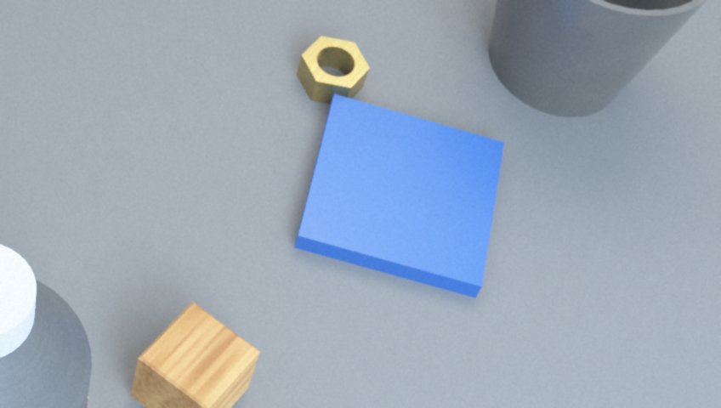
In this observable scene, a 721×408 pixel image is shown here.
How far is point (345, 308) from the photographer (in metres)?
0.567

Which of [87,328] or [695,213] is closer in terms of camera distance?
[87,328]

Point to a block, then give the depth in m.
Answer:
(194,365), 0.504 m

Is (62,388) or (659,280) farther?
(659,280)

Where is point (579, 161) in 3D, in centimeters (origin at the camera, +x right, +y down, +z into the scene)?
(9.6, -1.8, 63.6)

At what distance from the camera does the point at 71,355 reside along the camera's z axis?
1.367 feet

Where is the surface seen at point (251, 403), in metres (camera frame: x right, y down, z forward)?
(-0.040, 0.073, 0.535)

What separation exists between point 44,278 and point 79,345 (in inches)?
5.08

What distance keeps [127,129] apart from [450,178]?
0.134m

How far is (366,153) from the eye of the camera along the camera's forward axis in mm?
601

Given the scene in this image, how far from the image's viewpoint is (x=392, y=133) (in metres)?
0.611

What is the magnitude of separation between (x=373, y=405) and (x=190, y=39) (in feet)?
0.609

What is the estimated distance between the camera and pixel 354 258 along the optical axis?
0.576 m

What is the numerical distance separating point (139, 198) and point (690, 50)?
0.918 ft

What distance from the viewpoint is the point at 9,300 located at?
38.5 centimetres

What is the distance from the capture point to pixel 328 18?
652 millimetres

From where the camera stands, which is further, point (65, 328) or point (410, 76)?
point (410, 76)

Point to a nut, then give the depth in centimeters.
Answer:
(337, 59), 63.1 centimeters

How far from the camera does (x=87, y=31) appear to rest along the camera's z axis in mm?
617
